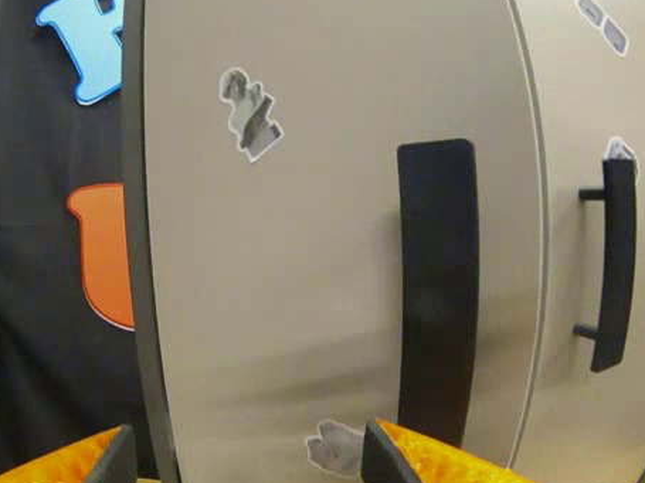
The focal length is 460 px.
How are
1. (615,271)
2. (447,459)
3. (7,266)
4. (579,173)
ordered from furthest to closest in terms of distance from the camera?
(7,266), (579,173), (615,271), (447,459)

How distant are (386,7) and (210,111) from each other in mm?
126

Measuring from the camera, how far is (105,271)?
0.809 metres

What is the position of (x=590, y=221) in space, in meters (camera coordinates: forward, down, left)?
(0.207, -0.011, -0.141)

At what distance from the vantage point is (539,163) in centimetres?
19.2

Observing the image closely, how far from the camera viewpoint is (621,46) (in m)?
0.222

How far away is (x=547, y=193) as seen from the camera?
19.5cm

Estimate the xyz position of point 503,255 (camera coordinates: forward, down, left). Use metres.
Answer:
(0.202, 0.008, -0.086)

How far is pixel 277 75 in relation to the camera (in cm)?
23.8

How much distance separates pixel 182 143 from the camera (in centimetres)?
27.1

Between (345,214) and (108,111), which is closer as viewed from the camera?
(345,214)

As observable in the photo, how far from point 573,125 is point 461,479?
0.191m

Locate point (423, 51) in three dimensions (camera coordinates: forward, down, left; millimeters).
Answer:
(205, -106, -53)

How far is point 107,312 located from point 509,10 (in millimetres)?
866

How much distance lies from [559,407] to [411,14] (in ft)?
0.819

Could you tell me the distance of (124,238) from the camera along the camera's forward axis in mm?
812

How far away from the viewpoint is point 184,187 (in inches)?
10.81

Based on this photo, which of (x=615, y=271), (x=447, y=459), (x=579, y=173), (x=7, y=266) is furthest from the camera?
(x=7, y=266)

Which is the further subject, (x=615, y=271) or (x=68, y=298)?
(x=68, y=298)

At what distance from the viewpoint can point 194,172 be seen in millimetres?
269

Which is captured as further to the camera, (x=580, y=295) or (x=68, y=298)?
(x=68, y=298)

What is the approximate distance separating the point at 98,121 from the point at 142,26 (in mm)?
605

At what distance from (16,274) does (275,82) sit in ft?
2.665
